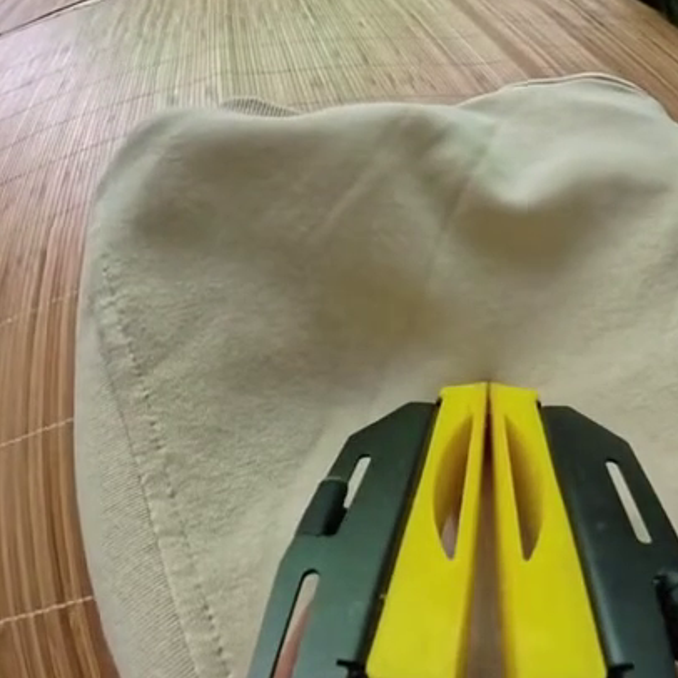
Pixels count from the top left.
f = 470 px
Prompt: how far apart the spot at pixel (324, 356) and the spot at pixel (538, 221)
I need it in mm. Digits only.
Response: 122

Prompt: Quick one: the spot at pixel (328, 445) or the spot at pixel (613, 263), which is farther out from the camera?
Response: spot at pixel (613, 263)

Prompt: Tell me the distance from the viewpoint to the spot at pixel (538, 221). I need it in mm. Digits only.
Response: 211

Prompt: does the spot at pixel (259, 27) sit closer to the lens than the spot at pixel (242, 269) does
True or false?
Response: False.

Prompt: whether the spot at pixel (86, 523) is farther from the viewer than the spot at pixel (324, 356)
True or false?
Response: False.

